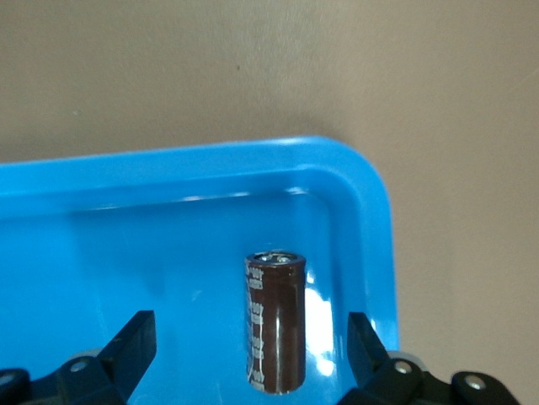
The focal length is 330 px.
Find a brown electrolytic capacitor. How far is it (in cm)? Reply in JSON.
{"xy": [275, 333], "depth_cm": 14.9}
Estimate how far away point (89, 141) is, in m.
0.172
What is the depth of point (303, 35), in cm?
16.8
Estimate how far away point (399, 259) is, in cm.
17.5
